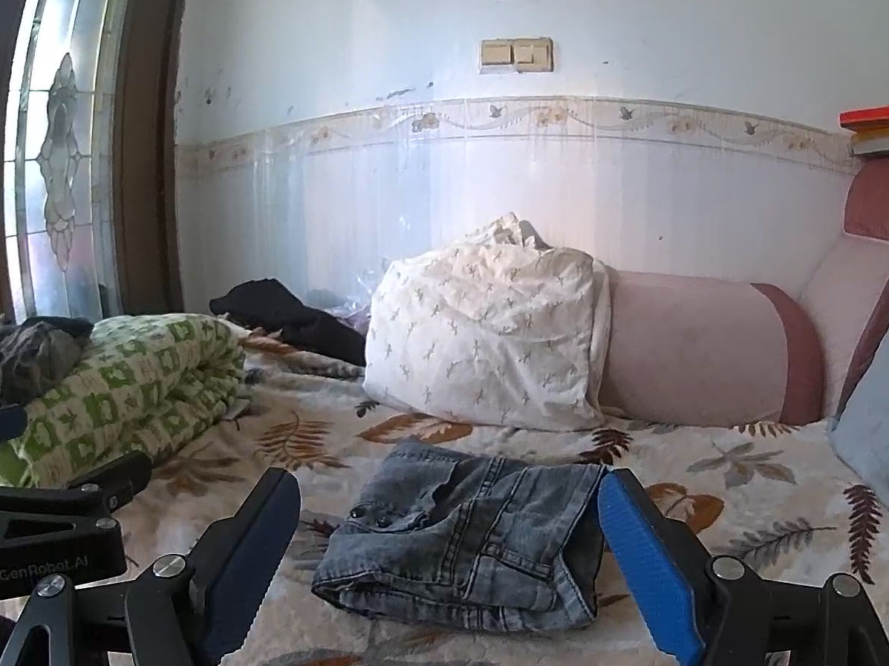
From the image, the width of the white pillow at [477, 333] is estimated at 39.2 cm.
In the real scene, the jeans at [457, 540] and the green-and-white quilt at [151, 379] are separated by 42.2 cm, point to point.
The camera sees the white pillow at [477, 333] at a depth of 67.9 cm.
